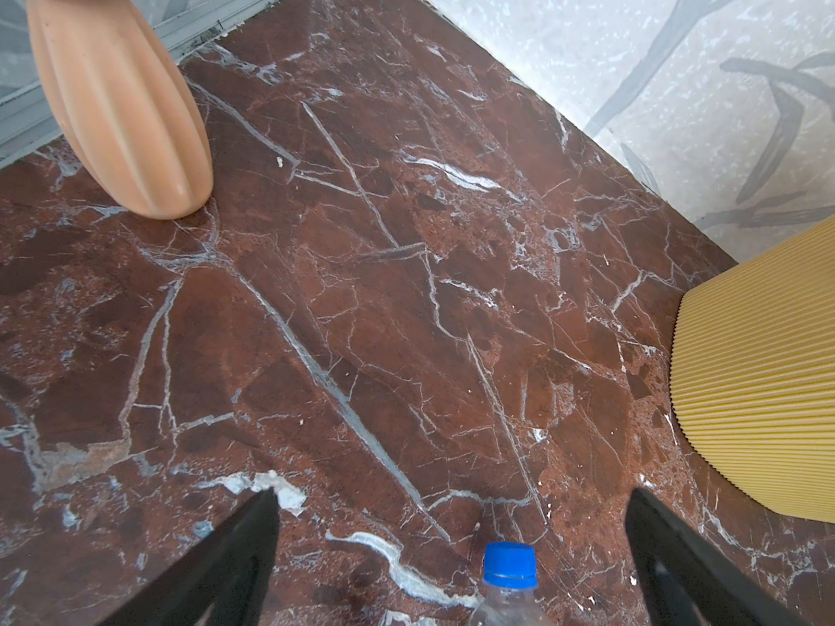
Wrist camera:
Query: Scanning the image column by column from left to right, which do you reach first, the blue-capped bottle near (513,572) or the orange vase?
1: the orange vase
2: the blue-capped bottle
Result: 1
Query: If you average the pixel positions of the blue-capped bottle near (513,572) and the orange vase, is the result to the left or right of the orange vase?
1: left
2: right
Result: 2
